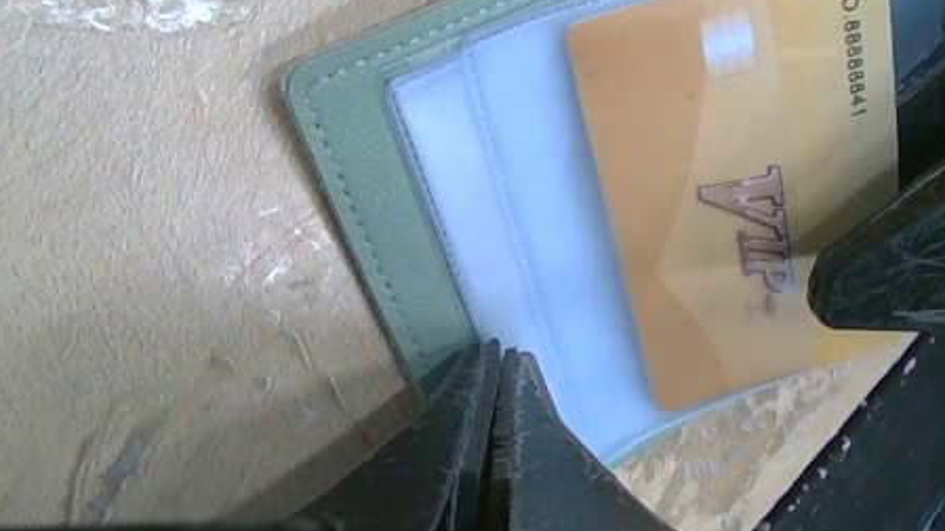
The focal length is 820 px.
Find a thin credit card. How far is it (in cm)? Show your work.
Location: (737, 97)
Edges: (610, 214), (894, 144)
Apparent size = √((894 − 610)² + (214 − 144)²) = 292 px
Actual size ≈ 5.2 cm
Distance from the camera = focal length × actual size ÷ apparent size = 820 × 5.2 ÷ 292 = 14.6 cm
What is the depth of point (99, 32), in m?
0.106
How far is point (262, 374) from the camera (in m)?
0.127
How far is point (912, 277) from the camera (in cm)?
13.2
